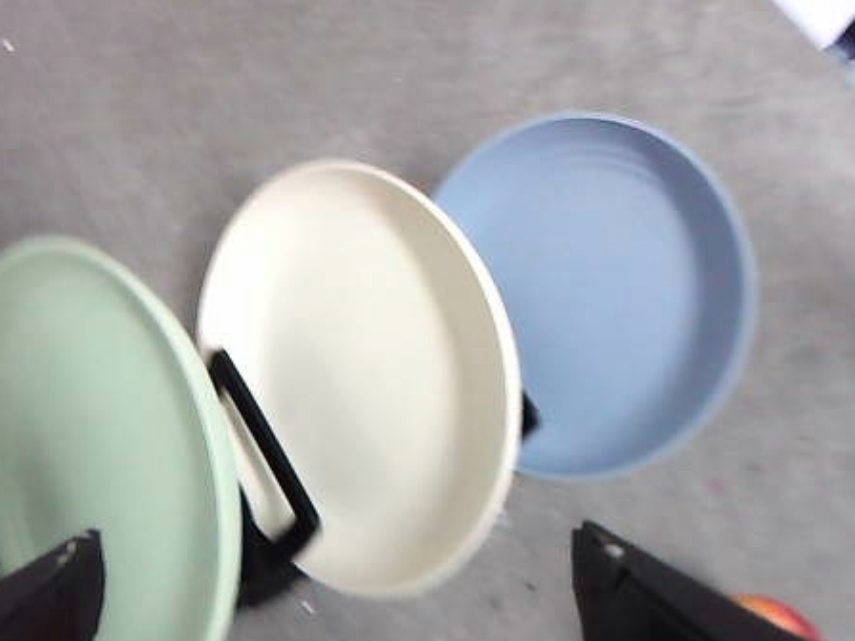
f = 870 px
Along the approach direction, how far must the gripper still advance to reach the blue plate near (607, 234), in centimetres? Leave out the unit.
36.1
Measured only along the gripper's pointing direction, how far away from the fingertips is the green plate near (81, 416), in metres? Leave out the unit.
0.234
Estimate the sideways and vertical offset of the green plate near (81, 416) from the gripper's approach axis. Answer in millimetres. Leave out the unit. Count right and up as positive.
-112, -75
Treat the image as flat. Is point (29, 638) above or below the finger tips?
below
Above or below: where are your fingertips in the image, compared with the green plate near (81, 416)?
below
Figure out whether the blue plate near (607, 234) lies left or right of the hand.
right
